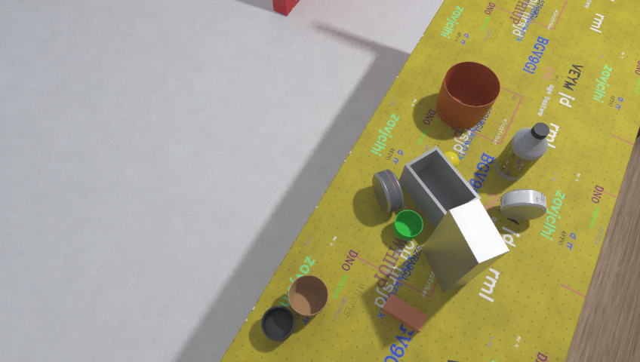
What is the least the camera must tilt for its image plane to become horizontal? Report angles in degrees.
25°.
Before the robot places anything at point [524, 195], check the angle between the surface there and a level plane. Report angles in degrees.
17°.
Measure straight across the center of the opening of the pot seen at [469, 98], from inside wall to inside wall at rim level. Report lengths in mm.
117 mm.
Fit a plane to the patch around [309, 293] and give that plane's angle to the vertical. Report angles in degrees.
90°.
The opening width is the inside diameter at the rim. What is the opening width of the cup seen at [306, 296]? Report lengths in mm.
70 mm.
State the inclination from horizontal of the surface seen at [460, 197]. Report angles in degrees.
90°.
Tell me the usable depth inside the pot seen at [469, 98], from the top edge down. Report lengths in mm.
93 mm.
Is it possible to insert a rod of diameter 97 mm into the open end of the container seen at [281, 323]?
No.
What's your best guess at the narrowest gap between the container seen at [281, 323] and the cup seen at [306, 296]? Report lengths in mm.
6 mm.
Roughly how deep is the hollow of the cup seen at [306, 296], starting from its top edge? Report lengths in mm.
49 mm.
